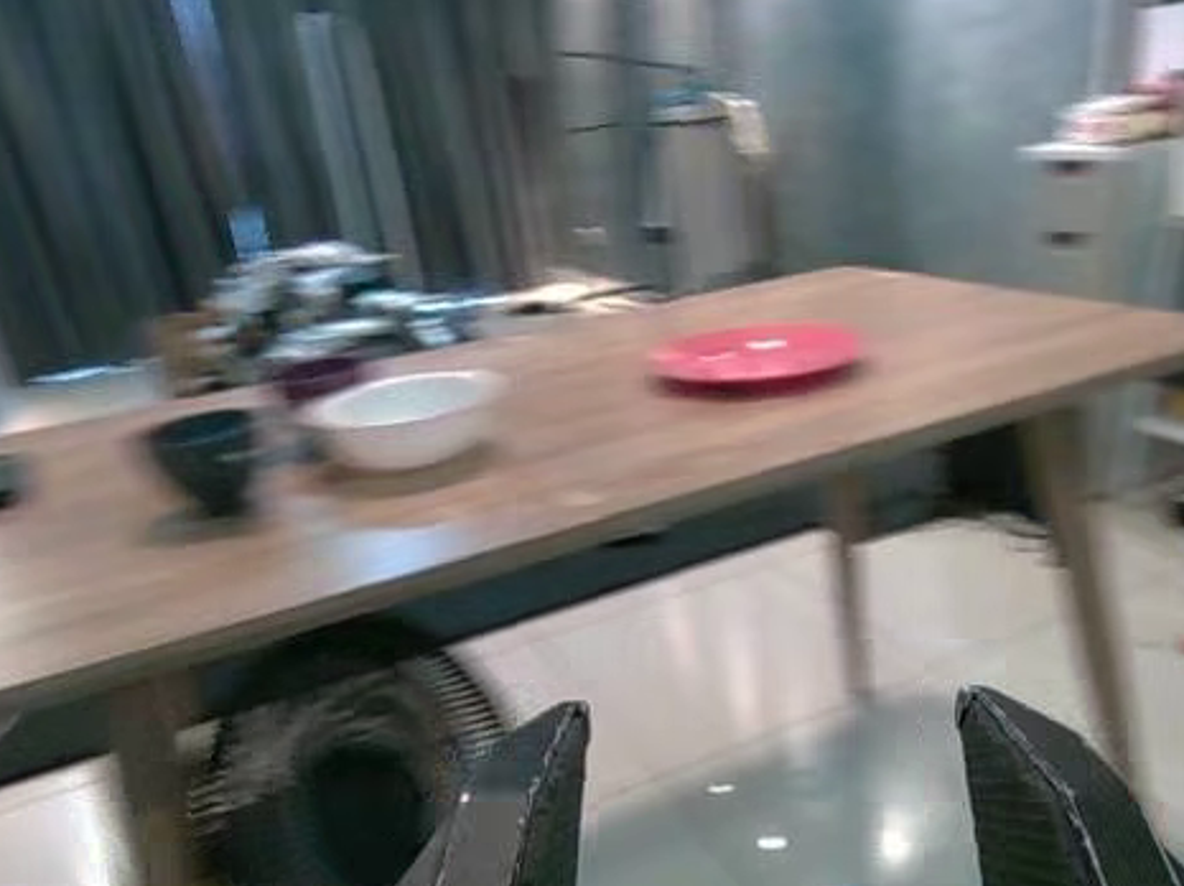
When the pink plate at (752, 357) and the dark cup at (207, 462) are compared by camera distance, the farther is the pink plate.
The white bowl at (401, 413) measures 14 centimetres across.
Along the camera's viewing axis, the white bowl at (401, 413) is 85 centimetres out.
Taking depth into account, the pink plate at (752, 357) and the white bowl at (401, 413) are 33 centimetres apart.
